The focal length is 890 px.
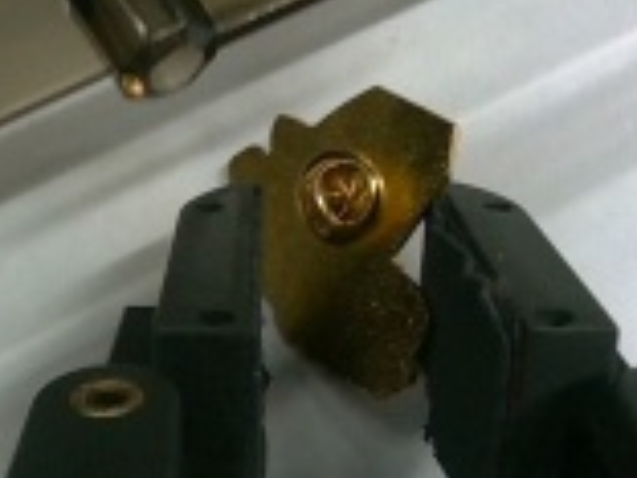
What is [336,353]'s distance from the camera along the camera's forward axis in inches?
3.82

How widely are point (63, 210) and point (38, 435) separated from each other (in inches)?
2.42

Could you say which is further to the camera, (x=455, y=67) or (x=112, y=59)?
(x=455, y=67)

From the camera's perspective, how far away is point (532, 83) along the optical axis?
13.2cm

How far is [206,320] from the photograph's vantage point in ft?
0.237

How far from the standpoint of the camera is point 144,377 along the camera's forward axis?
6.9cm

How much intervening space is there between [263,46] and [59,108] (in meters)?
0.032

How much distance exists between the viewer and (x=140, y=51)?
0.244ft

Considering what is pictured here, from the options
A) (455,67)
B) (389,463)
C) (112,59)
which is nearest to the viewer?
(112,59)

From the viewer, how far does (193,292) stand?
0.249 feet

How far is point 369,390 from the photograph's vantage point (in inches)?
3.96

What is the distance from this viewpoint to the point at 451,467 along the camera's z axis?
85 mm

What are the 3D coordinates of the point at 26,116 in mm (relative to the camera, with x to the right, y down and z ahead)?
(-42, -18, 126)

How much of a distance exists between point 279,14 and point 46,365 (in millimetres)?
56

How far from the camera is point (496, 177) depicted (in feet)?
0.408

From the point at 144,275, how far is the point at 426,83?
0.163 ft

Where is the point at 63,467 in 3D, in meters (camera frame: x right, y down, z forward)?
(-0.018, 0.016, 0.060)

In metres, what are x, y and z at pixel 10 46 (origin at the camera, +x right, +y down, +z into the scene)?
(-0.047, -0.029, 0.131)

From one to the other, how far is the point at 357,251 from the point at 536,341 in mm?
29

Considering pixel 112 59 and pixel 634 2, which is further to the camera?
pixel 634 2

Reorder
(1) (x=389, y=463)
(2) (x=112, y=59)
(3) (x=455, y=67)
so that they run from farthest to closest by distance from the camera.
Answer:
(3) (x=455, y=67)
(1) (x=389, y=463)
(2) (x=112, y=59)

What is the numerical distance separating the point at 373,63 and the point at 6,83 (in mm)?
54

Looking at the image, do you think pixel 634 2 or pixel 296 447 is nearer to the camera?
pixel 296 447
